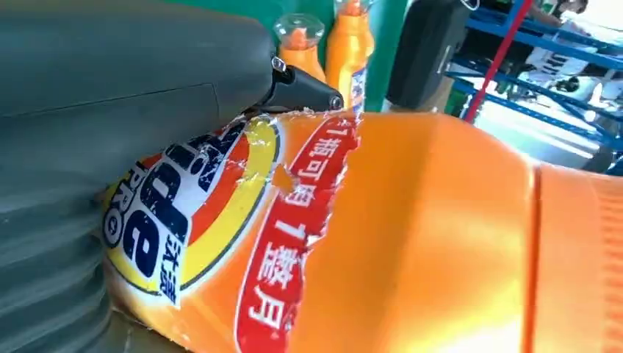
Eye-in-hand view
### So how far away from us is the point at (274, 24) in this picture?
40.7 centimetres

